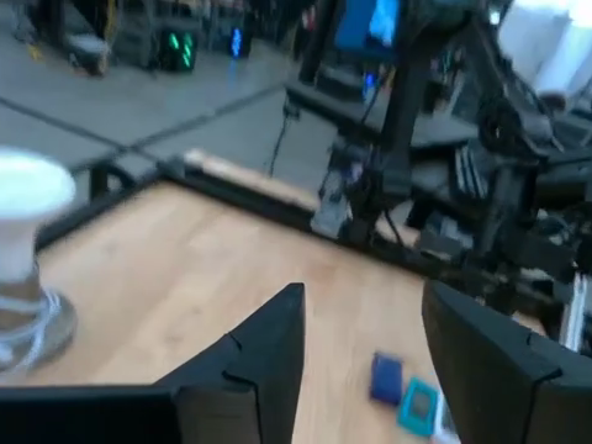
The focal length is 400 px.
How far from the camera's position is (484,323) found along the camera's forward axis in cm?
7.5

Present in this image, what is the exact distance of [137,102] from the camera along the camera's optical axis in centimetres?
365.0

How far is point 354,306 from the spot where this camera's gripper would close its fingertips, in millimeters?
476

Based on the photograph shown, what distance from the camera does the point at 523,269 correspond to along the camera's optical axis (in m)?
0.427

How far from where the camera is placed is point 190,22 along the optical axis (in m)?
4.695

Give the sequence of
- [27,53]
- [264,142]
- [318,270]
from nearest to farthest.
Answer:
[318,270]
[264,142]
[27,53]

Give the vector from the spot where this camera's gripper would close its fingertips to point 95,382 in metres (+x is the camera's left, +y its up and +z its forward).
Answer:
(0.204, -0.130, 0.273)

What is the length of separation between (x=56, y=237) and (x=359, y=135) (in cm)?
73.6

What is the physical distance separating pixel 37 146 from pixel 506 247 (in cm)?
278.6

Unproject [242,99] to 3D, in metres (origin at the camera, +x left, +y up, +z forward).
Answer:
(0.612, 1.420, 4.694)

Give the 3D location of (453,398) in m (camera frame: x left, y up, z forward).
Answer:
(-0.034, -0.039, 0.084)

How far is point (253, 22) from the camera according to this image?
5591 millimetres

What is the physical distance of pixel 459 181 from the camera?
3.019 ft

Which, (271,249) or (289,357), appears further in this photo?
(271,249)

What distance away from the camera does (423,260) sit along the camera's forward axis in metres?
0.694

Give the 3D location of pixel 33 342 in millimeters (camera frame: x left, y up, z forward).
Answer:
(232, -107, 368)

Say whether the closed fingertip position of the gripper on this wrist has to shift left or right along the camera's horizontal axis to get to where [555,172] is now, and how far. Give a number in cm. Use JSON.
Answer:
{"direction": "right", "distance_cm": 24.8}

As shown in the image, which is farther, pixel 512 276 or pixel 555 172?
pixel 512 276

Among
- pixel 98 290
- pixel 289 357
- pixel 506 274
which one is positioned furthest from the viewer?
pixel 98 290

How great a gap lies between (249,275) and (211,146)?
282.2 centimetres

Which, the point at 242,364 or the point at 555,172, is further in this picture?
the point at 555,172

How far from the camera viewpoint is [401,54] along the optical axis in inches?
23.54

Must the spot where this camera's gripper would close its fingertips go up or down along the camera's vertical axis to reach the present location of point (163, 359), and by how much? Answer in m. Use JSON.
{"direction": "down", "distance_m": 0.120}

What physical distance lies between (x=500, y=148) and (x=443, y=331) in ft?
1.354

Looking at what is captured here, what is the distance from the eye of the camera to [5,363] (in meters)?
0.353

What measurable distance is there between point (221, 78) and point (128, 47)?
1131mm

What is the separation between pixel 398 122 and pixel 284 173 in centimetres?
245.7
